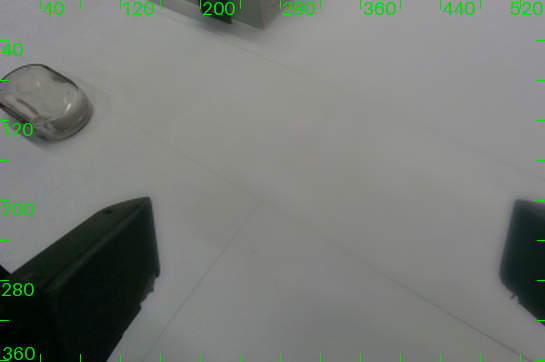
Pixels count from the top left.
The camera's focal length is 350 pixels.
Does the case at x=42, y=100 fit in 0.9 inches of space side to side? No
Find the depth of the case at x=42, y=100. About 8.8 inches
